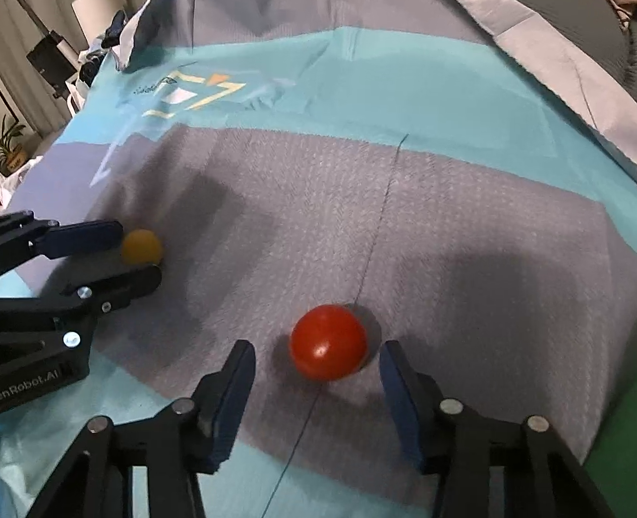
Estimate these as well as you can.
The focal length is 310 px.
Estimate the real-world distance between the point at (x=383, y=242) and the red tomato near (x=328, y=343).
5.9 centimetres
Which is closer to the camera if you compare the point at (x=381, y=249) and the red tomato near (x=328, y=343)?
the red tomato near (x=328, y=343)
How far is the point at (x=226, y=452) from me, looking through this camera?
7.0 centimetres
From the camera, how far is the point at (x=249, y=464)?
10.8 centimetres
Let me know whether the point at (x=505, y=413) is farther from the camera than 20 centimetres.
no
